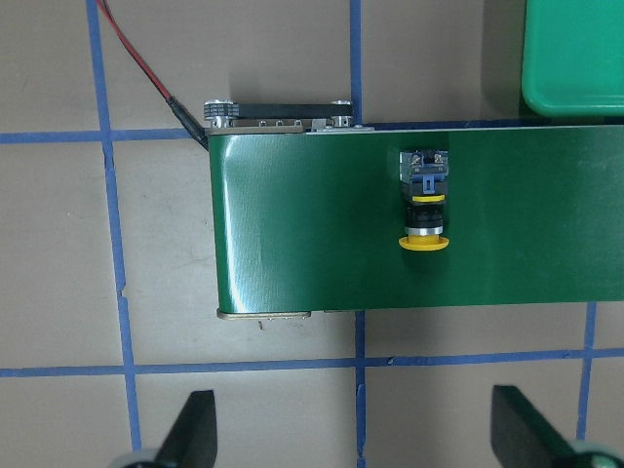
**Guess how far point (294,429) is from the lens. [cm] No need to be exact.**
48

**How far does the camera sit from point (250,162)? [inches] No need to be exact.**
14

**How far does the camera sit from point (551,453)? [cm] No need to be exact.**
11

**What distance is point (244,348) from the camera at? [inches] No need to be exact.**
18

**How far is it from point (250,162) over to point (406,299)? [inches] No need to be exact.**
7

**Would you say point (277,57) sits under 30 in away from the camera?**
yes

